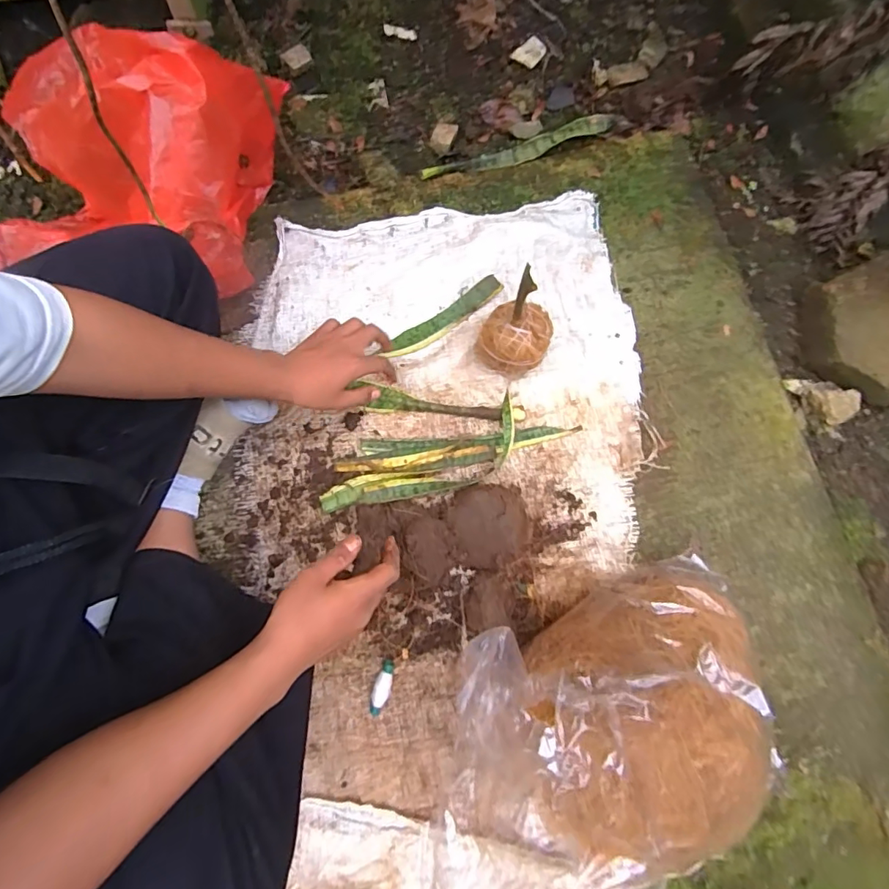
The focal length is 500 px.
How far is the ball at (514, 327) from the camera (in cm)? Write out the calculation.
Endpoints: (537, 286), (480, 360)
Real size ≈ 11.6 cm
Apparent size = √((537 − 480)² + (360 − 286)²) = 93 px
Depth = focal length × real size ÷ apparent size = 500 × 11.6 ÷ 93 = 62.4 cm
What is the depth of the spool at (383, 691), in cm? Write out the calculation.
Endpoints: (391, 660), (374, 716)
Real size ≈ 6.9 cm
Apparent size = √((391 − 374)² + (716 − 660)²) = 59 px
Depth = focal length × real size ÷ apparent size = 500 × 6.9 ÷ 59 = 58.5 cm
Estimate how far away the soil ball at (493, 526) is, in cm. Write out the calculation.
Endpoints: (445, 522), (530, 522)
Real size ≈ 10.4 cm
Apparent size = 530 − 445 = 85 px
Depth = focal length × real size ÷ apparent size = 500 × 10.4 ÷ 85 = 61.2 cm
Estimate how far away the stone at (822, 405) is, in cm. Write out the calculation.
Endpoints: (782, 383), (862, 409)
Real size ≈ 11.9 cm
Apparent size = √((862 − 782)² + (409 − 383)²) = 84 px
Depth = focal length × real size ÷ apparent size = 500 × 11.9 ÷ 84 = 70.8 cm
